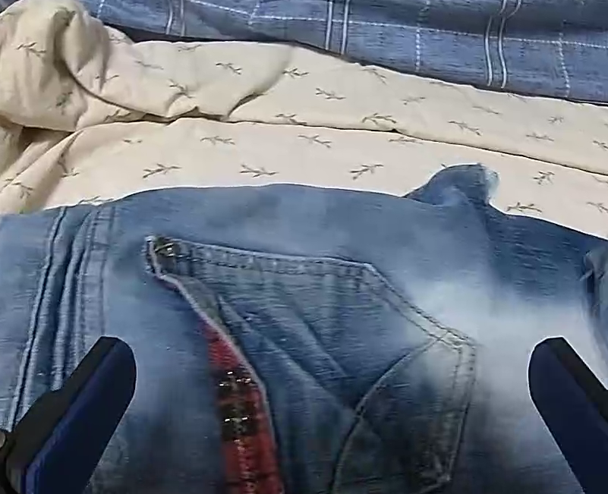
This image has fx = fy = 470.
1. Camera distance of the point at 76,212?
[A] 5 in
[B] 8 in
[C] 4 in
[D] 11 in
B
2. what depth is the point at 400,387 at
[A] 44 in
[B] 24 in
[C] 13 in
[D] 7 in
D
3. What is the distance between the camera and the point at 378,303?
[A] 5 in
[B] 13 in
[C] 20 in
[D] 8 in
D
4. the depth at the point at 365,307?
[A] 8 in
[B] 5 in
A
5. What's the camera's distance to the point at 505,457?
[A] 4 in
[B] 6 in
B
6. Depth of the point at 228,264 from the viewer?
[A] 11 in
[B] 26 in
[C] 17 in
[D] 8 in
D
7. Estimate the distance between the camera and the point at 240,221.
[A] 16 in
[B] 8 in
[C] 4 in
B
